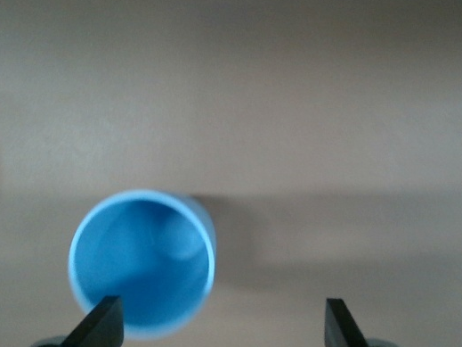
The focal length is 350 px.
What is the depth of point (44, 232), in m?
0.289
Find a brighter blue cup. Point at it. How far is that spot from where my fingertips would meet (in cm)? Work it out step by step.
Where the fingertips would meet: at (227, 306), depth ≈ 16.4 cm
Brighter blue cup: at (143, 246), depth ≈ 26.5 cm
Ahead = object depth − fingertip depth = 26.5 − 16.4 = 10.1 cm
Right of the fingertips ≈ -7.1 cm
Down from the fingertips ≈ -0.9 cm
Total distance = √(ahead² + right² + down²) = √(10.1² + (-7.1)² + (-0.9)²) = 12.4 cm
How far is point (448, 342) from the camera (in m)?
0.301
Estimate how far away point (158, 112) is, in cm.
28.4
